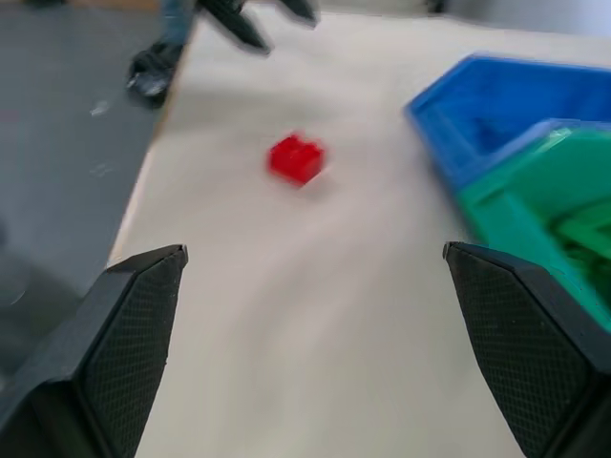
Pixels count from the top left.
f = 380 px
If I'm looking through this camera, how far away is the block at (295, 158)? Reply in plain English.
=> Looks like 26.4 cm.
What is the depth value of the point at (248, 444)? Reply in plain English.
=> Its depth is about 14.5 cm.
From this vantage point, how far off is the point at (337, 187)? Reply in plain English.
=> Around 27.6 cm.
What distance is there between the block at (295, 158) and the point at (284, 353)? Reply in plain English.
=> Estimated: 13.8 cm.
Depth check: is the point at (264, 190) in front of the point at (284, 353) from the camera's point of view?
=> no
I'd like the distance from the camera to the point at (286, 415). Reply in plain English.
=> That's 15.6 cm.
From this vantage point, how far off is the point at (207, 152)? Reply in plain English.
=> It's roughly 29.3 cm from the lens.
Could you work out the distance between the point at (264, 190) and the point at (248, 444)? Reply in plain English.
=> Estimated: 16.5 cm.
